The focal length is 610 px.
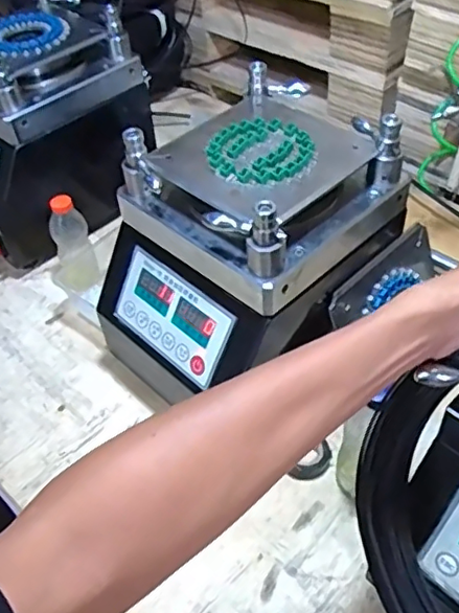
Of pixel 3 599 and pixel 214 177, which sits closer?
pixel 3 599

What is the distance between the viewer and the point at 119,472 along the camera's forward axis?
30.5cm

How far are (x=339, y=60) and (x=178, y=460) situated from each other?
0.978 m

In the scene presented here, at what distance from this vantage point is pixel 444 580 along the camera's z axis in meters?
0.461

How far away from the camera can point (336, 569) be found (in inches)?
23.05

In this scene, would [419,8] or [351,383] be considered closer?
[351,383]

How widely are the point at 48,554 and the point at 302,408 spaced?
0.153 m

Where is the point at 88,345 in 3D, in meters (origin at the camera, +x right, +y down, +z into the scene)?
(-0.187, 0.053, 0.801)

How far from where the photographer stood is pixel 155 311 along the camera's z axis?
0.645 meters

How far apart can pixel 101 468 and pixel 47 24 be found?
73.9 cm

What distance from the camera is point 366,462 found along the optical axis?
448 mm

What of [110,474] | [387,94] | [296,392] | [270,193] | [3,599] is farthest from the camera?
[387,94]

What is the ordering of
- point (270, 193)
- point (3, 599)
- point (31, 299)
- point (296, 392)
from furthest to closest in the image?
point (31, 299) → point (270, 193) → point (296, 392) → point (3, 599)

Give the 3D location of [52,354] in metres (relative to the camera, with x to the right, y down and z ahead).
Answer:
(-0.232, 0.063, 0.792)

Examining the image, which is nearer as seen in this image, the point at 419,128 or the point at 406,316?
the point at 406,316

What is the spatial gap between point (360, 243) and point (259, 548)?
32.1 cm

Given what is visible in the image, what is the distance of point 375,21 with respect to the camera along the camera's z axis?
101.1cm

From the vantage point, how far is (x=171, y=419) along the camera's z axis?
323mm

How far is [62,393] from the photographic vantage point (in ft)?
2.477

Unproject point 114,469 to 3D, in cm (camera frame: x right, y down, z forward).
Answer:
(-5.8, 8.3, 30.6)

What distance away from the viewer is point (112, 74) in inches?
33.17

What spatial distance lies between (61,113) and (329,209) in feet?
1.408

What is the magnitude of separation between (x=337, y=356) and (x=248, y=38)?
964 millimetres
